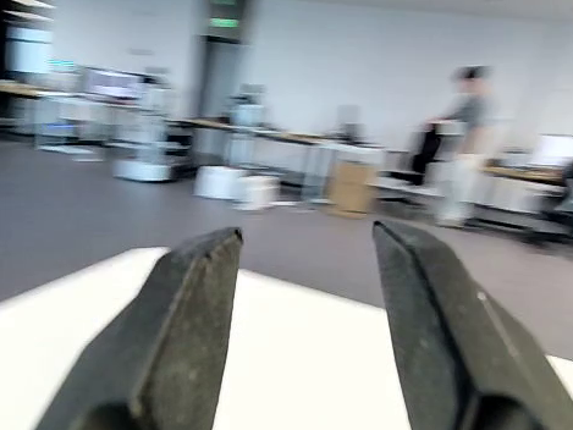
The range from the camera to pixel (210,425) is 72 millimeters.
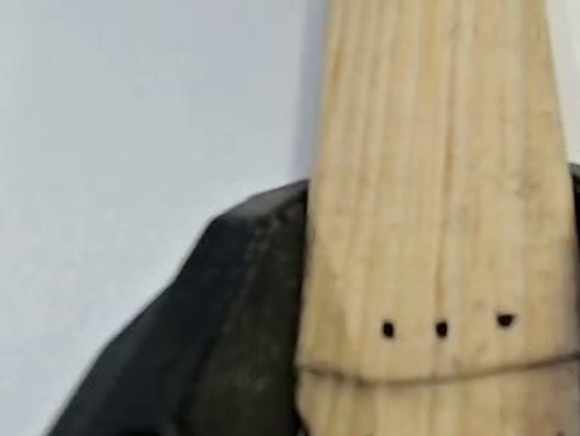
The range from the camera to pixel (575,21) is 100 millimeters.
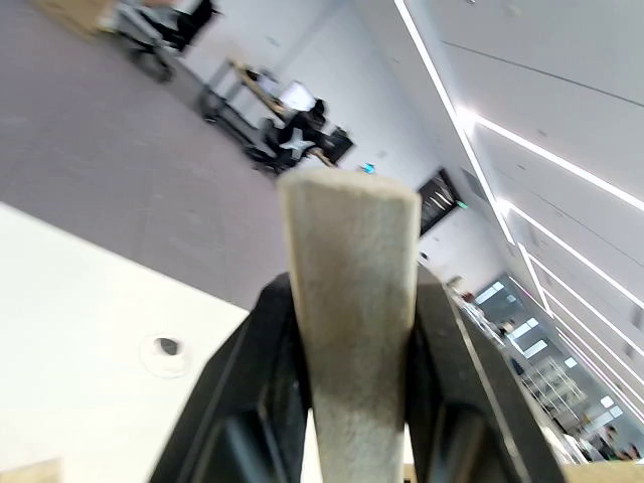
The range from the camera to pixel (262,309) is 69 millimeters.
